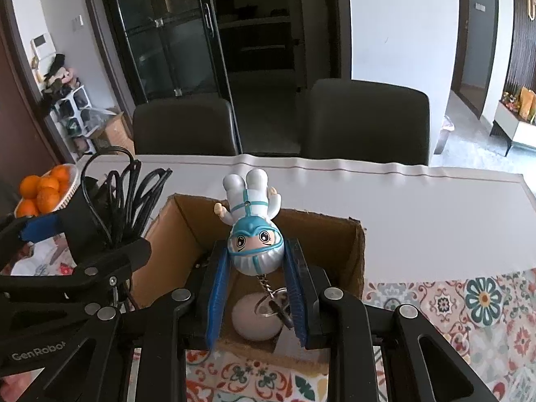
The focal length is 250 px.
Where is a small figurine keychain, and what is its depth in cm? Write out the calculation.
Location: (255, 246)
Opposite edges: (228, 251), (284, 246)
Apparent size = sqrt((284 - 228)^2 + (251 - 246)^2) = 56 px
Real size ≈ 2.5 cm
Distance from the camera = focal length * real size / apparent size = 250 * 2.5 / 56 = 11.2 cm
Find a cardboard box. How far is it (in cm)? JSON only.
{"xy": [185, 231], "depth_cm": 33.7}
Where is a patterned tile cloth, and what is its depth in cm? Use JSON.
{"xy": [250, 397], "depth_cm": 23.1}
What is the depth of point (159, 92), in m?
1.604
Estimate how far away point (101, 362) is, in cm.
4.4
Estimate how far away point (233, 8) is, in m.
2.651
